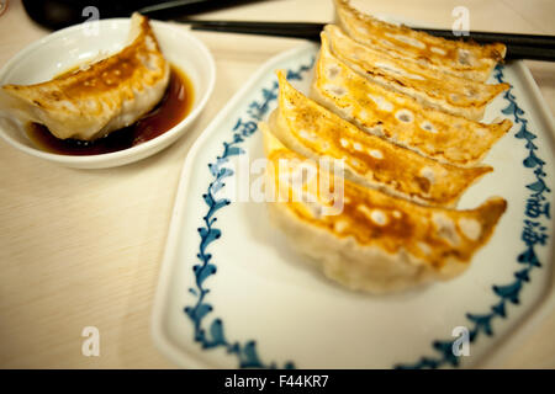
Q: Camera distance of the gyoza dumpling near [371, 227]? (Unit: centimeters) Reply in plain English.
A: The gyoza dumpling near [371, 227] appears at a camera distance of 15 cm.
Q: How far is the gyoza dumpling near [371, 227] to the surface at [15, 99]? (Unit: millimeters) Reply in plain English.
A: The real-world distance between the gyoza dumpling near [371, 227] and the surface at [15, 99] is approximately 164 mm.
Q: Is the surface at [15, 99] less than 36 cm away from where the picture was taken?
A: yep
